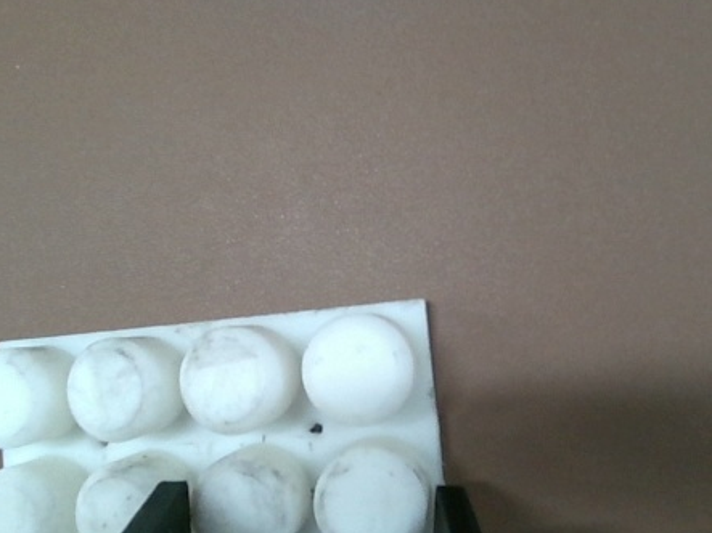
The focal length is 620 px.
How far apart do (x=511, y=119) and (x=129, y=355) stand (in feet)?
0.386

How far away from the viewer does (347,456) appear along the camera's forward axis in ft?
0.471

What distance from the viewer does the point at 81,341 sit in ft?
0.562

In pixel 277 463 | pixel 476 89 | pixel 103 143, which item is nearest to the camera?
pixel 277 463

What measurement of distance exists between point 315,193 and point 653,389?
4.07 inches

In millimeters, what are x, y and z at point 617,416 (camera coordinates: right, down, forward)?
(66, 38, 155)

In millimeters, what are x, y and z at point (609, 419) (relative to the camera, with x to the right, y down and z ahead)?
(64, 39, 156)

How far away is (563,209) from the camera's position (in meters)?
0.164

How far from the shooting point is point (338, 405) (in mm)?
144

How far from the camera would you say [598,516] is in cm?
15.3

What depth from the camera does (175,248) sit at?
0.185 meters

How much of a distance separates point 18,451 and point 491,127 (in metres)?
0.157

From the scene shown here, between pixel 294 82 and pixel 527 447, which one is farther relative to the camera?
pixel 294 82

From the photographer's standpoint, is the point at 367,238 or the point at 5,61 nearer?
the point at 367,238

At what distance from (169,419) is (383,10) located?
128 millimetres

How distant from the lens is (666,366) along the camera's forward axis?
155 millimetres

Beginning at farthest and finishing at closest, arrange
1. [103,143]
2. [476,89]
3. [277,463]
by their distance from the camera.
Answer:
[103,143], [476,89], [277,463]

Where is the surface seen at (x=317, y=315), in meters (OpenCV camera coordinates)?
(-0.010, 0.013, 0.160)

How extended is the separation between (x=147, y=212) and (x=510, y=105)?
110 millimetres

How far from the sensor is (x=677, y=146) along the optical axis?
0.527ft

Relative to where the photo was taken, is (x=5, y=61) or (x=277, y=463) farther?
(x=5, y=61)

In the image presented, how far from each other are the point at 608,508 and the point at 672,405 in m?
0.030

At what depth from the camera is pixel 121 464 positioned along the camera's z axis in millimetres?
154
